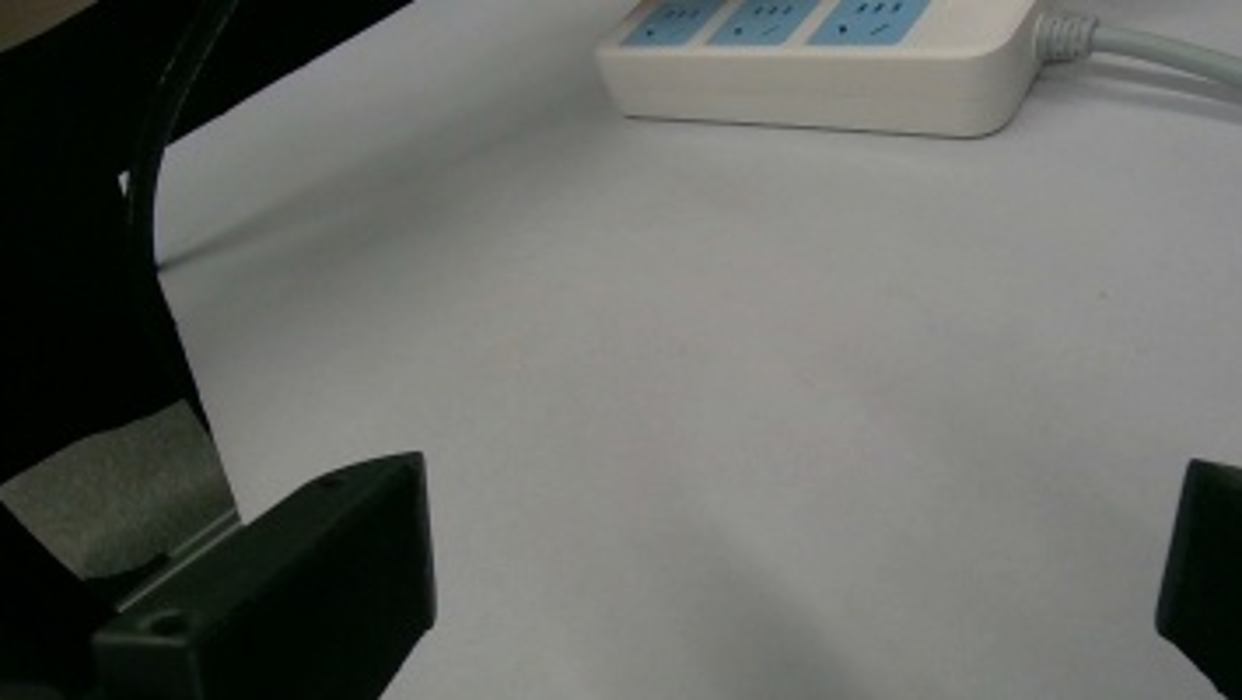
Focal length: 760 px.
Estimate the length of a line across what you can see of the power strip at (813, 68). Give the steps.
Actual span: about 16.0 cm
Edge pixels: (603, 68), (1037, 68)
Span in the image = 1037 - 603 = 434 px
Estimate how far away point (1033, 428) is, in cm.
17.4
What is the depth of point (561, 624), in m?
0.183
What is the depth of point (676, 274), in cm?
24.8
